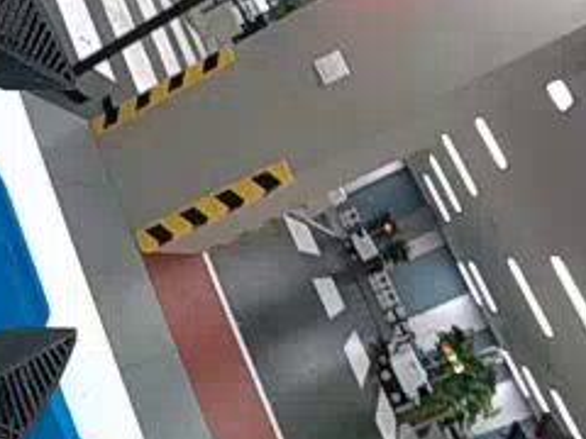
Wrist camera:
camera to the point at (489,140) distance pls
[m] The depth is 6.344 meters.
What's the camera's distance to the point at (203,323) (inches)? 115.7 inches from the camera.
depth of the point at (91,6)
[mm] 3413 millimeters.
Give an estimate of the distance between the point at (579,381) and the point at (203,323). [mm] Close to 7194 millimeters.
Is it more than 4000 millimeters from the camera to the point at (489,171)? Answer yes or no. yes
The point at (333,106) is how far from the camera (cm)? Approximately 233.4 centimeters.
